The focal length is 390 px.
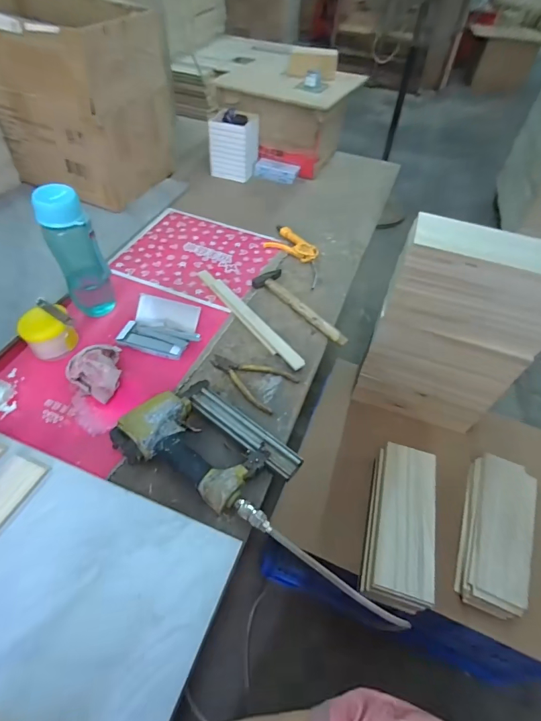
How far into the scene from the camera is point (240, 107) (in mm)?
1078

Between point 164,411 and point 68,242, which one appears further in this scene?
point 68,242

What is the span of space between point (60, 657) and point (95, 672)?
4.1 cm

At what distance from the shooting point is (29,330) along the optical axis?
0.642 meters

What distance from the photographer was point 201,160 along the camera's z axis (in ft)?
3.954

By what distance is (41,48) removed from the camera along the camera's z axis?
739 millimetres

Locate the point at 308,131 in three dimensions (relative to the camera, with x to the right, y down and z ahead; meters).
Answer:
(0.104, -0.626, 1.062)

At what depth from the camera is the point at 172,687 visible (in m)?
0.400

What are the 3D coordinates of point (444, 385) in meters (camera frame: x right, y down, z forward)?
(0.387, 0.055, 0.864)

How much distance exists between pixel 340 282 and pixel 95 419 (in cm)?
56.1

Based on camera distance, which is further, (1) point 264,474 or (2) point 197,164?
(2) point 197,164

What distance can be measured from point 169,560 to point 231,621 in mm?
654

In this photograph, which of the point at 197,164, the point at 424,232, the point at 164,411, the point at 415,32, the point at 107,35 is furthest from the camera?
the point at 415,32

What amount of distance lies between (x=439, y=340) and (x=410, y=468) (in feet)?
0.865

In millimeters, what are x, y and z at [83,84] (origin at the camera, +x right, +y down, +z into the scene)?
(-368, -544, 763)

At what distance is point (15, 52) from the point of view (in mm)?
764

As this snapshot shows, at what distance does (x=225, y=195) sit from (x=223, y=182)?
0.209 ft

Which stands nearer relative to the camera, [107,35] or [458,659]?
[107,35]

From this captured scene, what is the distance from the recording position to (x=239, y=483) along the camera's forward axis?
509mm

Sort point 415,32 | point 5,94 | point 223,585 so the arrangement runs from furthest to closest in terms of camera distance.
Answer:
point 415,32, point 5,94, point 223,585

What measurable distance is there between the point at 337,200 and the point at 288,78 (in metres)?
0.381

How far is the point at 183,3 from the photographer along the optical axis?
75.46 inches

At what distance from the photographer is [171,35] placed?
1961mm
